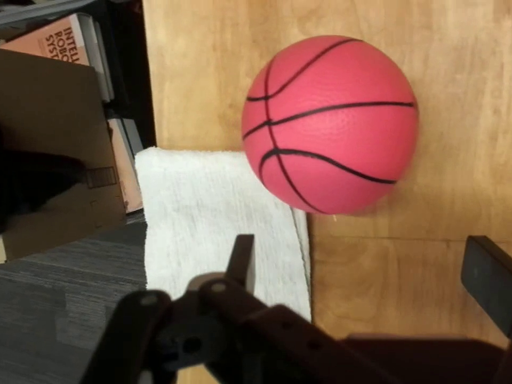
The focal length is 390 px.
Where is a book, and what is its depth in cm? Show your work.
Position in the image: (122, 151)
Edges: (118, 118), (136, 210)
Apparent size = sqrt((136 - 118)**2 + (210 - 118)**2) = 94 px
Actual size ~ 19.5 cm
Distance from the camera = focal length * actual size / apparent size = 390 * 19.5 / 94 = 80.9 cm
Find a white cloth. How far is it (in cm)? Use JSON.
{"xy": [208, 201], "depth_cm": 36.5}
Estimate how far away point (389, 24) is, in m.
0.304
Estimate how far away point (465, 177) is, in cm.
30.1
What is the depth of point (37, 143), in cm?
65.1
